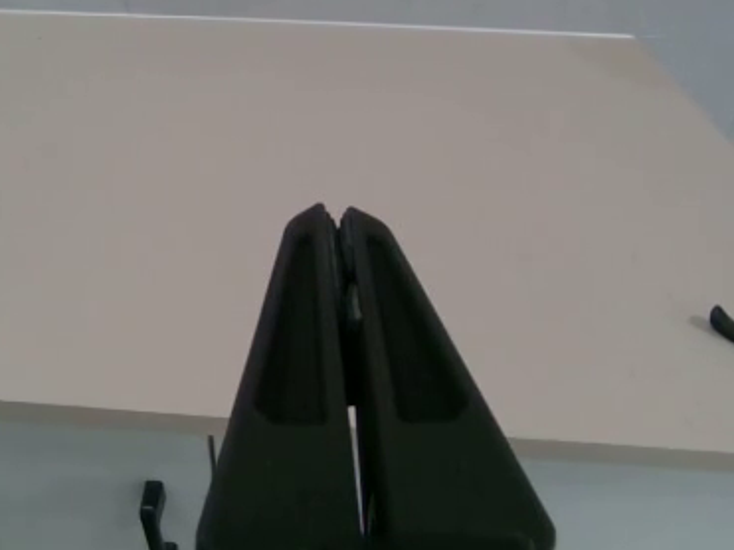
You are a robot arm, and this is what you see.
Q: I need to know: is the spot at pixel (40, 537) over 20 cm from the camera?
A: yes
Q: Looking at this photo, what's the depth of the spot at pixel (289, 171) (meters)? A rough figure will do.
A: ~0.51 m
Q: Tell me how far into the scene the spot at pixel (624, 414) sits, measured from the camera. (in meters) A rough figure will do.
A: ~0.38 m
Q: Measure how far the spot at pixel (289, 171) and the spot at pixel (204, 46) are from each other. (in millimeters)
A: ~254 mm
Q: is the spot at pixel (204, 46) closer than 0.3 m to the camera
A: no
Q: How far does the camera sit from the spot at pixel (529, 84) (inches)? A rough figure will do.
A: ~26 in
